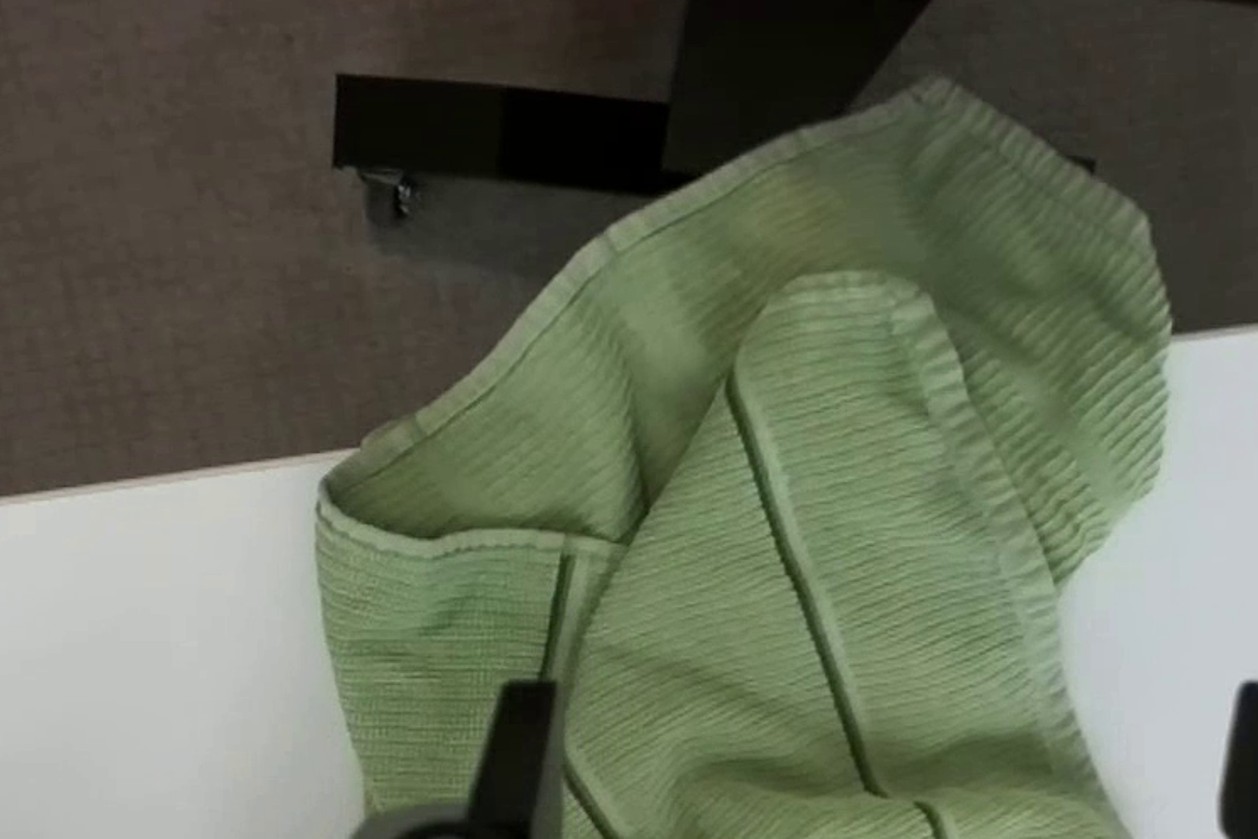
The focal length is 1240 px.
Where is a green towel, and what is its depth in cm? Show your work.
Location: (744, 509)
Opposite edges: (318, 542), (1096, 546)
Size in the image = √((1096 − 318)² + (546 − 542)²) = 778 px
Actual size ≈ 23.4 cm
Depth = focal length × actual size ÷ size in the image = 1240 × 23.4 ÷ 778 = 37.3 cm
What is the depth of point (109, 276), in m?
1.17
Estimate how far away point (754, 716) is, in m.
0.38
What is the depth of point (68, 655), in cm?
40.5
